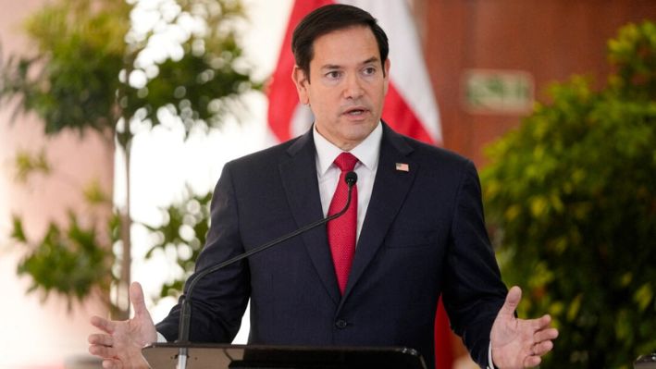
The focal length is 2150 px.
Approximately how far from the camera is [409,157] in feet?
16.3

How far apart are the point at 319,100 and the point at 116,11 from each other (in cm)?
376

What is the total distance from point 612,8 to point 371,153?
711 centimetres

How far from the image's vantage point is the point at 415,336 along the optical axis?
15.4 ft

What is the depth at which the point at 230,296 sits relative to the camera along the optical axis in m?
4.94

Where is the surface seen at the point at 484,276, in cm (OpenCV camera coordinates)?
(35, 20, 477)

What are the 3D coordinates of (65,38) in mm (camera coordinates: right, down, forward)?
(-1039, -578, 8484)

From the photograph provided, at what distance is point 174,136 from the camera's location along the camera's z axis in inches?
403

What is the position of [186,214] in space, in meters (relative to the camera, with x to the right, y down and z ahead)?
(-0.57, 0.12, 8.65)

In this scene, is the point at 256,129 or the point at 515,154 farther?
the point at 256,129

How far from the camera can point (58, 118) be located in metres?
8.28

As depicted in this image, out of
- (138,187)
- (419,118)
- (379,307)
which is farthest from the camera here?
(138,187)

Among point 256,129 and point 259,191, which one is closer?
point 259,191

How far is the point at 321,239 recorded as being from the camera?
15.6ft

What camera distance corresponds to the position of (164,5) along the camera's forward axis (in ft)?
28.1

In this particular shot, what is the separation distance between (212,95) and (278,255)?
3692 millimetres

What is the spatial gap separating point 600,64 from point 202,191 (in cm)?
325

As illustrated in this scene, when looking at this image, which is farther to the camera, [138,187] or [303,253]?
[138,187]

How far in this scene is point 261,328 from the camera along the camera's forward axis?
4.81 meters

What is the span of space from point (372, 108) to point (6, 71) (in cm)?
409

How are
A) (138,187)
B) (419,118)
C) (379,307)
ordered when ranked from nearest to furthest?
1. (379,307)
2. (419,118)
3. (138,187)

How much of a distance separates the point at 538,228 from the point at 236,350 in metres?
5.00

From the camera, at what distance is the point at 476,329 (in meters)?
4.63
